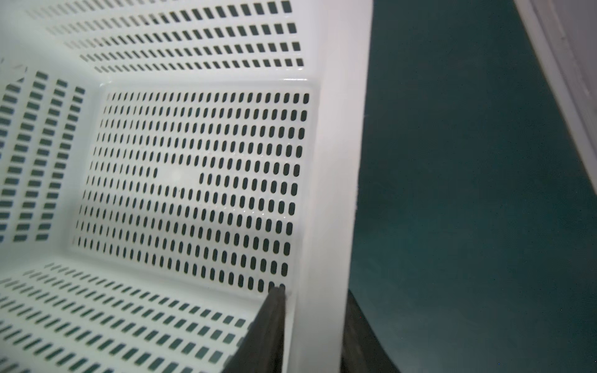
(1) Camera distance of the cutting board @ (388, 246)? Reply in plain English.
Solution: This image doesn't seem to have a cutting board in it.
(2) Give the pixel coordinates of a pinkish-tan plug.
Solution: I can't find the pinkish-tan plug in this picture.
(3) I want the one farther from the camera, the white perforated plastic basket @ (336, 162) or the point at (389, 107). Reply in plain English.
Solution: Seen from the camera, of the white perforated plastic basket @ (336, 162) and the point at (389, 107) the further one is the point at (389, 107).
